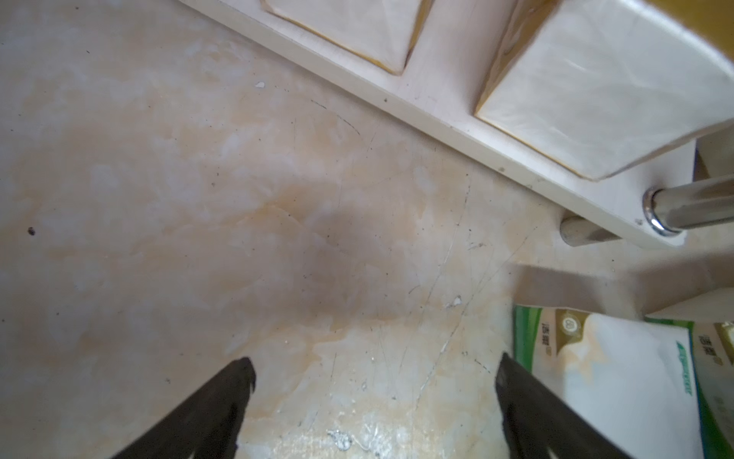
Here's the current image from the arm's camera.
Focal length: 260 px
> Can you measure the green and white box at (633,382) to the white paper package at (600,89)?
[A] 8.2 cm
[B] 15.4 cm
[B]
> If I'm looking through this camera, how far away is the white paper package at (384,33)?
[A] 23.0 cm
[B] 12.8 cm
[B]
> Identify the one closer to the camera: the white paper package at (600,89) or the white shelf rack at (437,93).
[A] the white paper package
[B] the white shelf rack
[A]
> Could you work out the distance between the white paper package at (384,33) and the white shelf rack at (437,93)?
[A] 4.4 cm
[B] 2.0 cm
[A]
